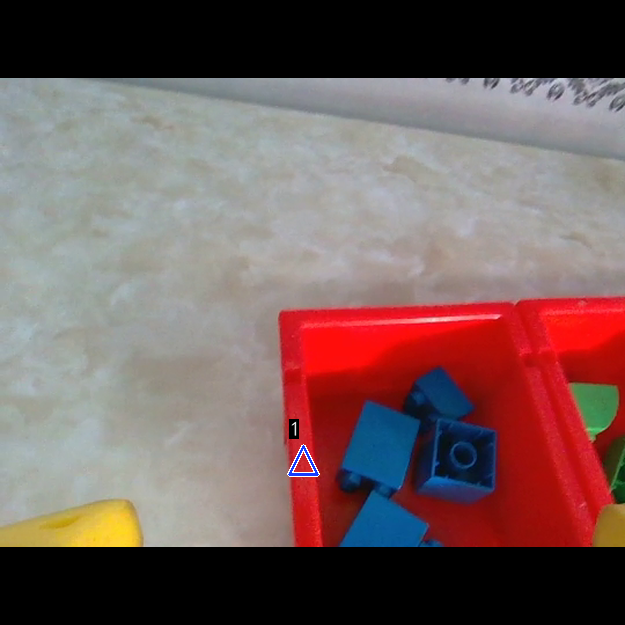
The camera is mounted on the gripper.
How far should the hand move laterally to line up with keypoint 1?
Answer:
24 mm left
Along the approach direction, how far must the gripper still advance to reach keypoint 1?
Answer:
~74 mm
